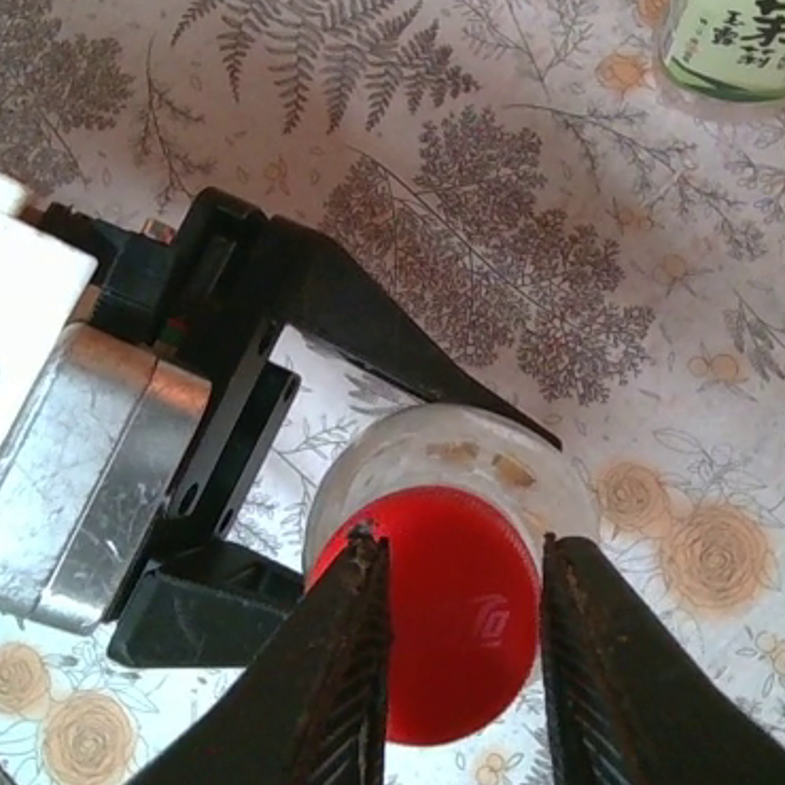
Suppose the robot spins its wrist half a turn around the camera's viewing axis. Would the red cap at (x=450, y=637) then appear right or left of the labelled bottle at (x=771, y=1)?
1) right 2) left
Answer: 1
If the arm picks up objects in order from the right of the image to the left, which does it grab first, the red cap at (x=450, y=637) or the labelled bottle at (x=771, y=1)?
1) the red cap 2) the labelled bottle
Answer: 2
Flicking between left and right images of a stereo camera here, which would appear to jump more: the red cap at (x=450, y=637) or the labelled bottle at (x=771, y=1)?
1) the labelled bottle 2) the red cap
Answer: 2
